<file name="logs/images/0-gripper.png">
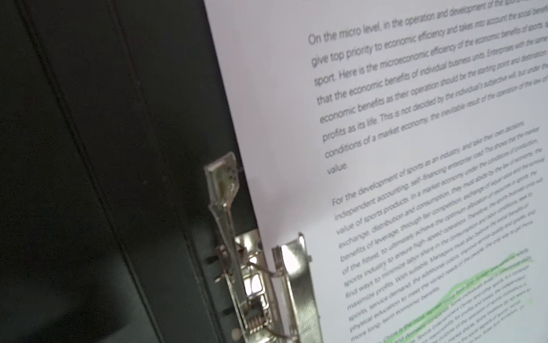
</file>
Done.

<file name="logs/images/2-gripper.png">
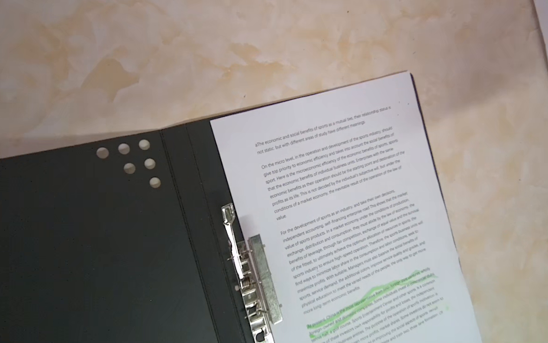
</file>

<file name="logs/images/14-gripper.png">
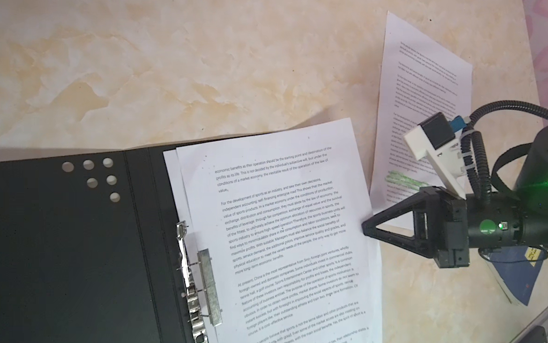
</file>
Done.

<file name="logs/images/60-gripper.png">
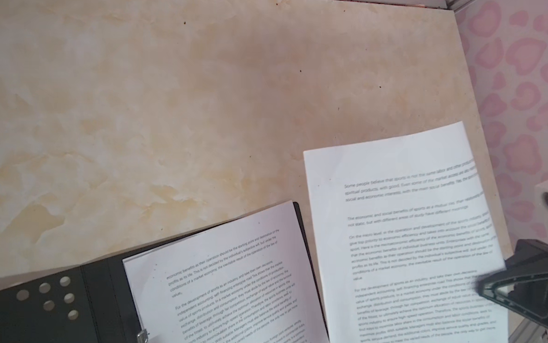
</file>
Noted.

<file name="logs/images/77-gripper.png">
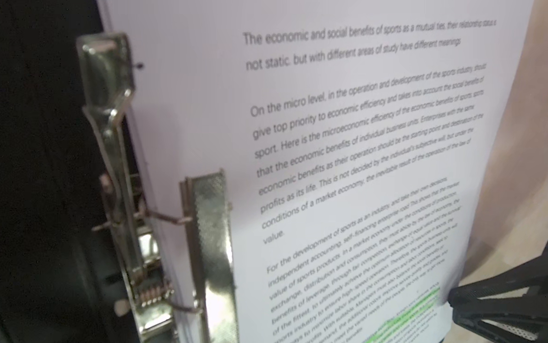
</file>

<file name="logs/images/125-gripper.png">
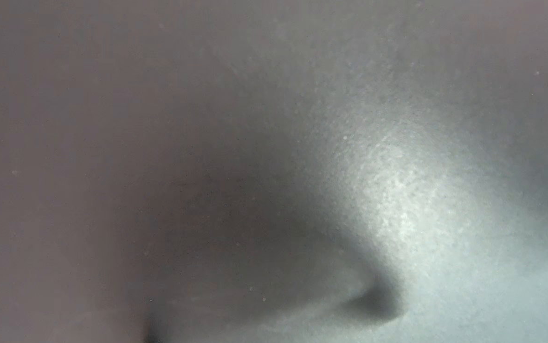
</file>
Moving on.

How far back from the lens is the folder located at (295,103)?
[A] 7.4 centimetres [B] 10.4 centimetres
A

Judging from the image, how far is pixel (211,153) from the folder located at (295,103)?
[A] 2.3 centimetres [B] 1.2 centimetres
A

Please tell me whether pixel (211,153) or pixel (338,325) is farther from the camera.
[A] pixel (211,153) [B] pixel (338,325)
B

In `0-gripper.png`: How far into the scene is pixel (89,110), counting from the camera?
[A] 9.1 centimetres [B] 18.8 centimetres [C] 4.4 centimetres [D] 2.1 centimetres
A

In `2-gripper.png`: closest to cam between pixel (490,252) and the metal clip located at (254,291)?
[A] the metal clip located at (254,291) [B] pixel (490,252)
A

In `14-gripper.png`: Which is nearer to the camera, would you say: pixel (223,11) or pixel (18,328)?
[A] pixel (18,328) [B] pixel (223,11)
A

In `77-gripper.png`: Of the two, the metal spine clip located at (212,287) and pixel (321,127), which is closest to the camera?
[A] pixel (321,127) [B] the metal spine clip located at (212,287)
B

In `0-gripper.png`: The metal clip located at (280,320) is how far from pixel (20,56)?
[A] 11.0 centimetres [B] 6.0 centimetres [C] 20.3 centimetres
A

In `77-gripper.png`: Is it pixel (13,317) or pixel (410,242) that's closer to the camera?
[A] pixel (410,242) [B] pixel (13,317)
B

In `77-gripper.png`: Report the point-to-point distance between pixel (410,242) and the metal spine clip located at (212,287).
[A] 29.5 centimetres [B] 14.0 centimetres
B

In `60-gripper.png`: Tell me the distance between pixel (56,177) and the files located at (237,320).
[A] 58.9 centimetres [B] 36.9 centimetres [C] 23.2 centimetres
C

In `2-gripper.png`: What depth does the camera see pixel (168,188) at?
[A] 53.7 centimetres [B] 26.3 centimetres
B

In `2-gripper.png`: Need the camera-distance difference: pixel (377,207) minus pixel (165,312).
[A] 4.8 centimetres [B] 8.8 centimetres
A

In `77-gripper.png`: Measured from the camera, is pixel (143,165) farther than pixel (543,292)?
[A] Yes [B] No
B

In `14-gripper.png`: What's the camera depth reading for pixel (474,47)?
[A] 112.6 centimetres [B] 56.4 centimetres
B

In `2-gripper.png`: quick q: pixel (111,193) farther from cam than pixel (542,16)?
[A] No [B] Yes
A

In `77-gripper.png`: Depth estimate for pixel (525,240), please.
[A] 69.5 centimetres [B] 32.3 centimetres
B

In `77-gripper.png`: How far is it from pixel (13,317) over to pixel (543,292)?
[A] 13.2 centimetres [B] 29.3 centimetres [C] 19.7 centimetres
B

